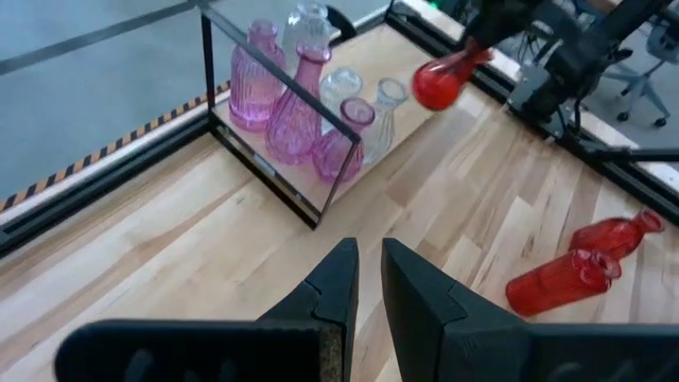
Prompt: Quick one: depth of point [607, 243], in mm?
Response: 488 millimetres

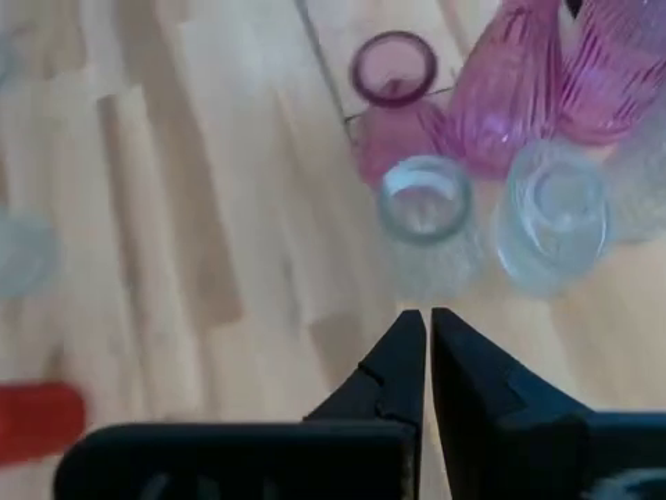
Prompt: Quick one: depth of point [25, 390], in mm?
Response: 314 millimetres

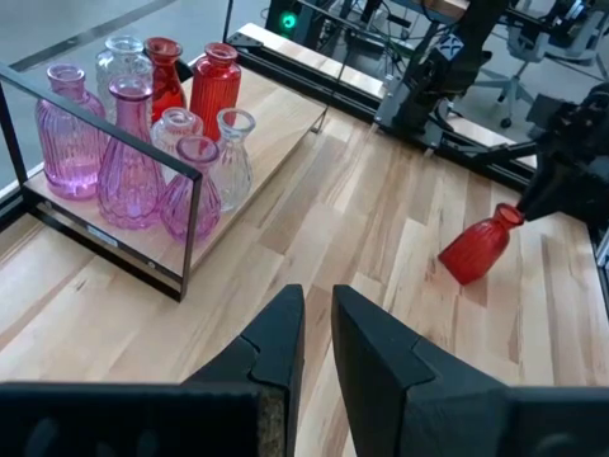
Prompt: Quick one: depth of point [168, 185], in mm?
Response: 386 millimetres

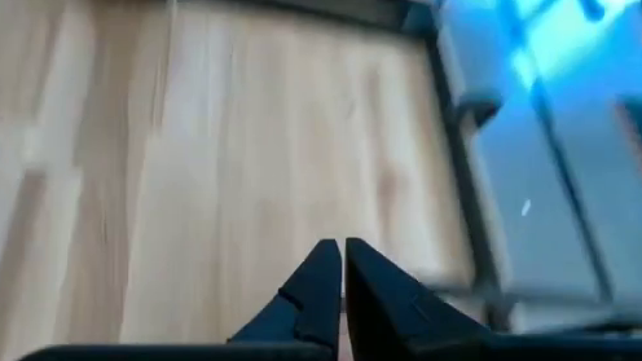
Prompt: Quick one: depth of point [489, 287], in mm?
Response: 410 millimetres

